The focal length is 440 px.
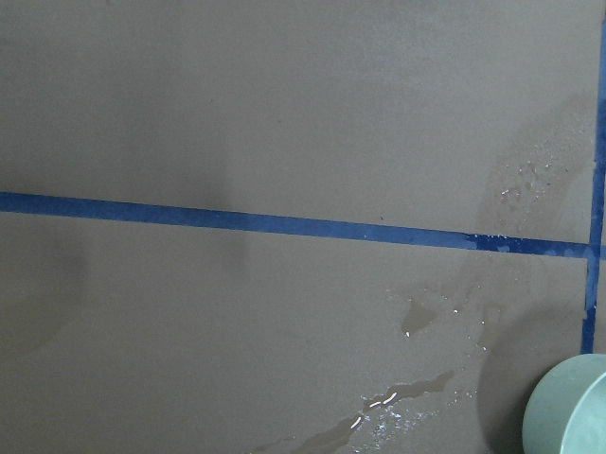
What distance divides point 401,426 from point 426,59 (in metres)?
0.225

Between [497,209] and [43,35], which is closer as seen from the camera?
[43,35]

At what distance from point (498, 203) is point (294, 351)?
0.158 m

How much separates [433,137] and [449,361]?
14.0 centimetres

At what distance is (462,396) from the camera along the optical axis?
278mm

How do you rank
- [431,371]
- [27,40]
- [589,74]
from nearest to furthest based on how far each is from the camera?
[27,40], [431,371], [589,74]

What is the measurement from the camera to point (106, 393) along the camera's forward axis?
23.0cm

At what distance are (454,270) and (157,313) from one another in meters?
0.178

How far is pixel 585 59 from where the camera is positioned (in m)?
0.295

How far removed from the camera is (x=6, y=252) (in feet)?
0.715

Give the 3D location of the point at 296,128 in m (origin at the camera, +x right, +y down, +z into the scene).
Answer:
(-0.004, -0.058, 0.250)

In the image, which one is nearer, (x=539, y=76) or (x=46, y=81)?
(x=46, y=81)

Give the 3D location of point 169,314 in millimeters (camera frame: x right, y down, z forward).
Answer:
(-72, 46, 236)

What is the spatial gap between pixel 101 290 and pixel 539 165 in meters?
0.276

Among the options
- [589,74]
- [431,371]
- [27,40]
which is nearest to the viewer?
[27,40]

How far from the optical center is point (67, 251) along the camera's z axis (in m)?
0.224

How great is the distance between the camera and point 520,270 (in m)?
0.286

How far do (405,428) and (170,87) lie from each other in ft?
0.791

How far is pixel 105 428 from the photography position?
23.0 cm

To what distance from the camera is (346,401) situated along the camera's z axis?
10.25 inches

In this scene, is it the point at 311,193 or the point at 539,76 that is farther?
the point at 539,76

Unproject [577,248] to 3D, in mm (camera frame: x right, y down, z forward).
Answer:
(184, 13, 296)

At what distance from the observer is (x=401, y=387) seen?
10.56 inches
